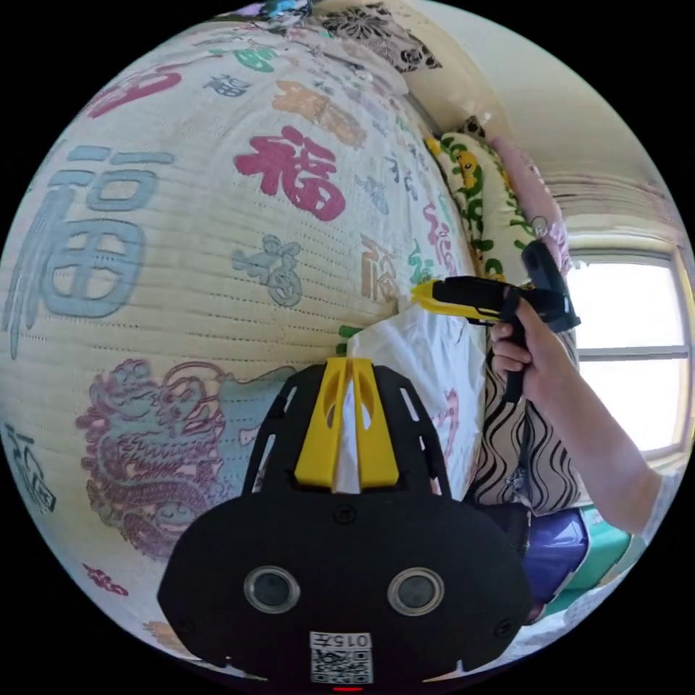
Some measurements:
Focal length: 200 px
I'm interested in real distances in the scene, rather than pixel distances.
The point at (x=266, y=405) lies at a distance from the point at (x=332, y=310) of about 4 inches.
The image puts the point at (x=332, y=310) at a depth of 8 inches.
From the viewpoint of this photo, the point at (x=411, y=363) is 11 inches away.
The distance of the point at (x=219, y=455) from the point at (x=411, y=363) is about 10 inches.
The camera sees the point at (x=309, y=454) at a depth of 3 inches.
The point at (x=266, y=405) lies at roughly 6 inches from the camera.
